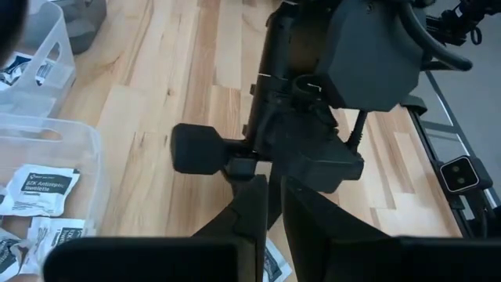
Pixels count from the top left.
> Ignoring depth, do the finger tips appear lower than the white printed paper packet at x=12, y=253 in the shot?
No.
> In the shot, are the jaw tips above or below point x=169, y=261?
Above.
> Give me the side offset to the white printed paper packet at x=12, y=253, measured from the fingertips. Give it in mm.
211 millimetres to the left.
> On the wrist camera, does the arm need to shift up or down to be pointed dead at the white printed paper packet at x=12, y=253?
Down.
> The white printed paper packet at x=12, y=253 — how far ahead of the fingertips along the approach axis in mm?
Roughly 69 millimetres.
